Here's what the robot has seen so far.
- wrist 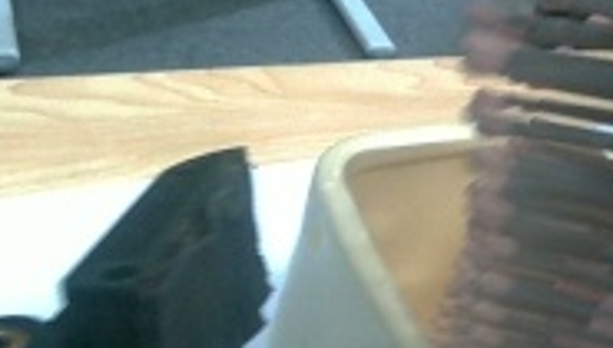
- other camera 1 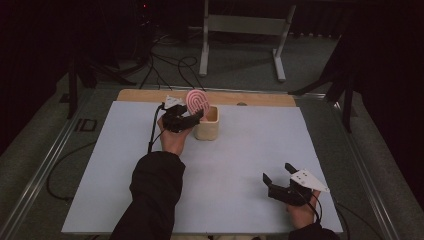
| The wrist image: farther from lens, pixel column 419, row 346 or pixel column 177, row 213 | Pixel column 419, row 346 |
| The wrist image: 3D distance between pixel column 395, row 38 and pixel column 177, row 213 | 161 cm |
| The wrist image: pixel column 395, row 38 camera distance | 164 cm |
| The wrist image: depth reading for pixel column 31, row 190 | 30 cm |
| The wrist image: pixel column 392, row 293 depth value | 12 cm |
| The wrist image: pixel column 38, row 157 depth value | 32 cm |
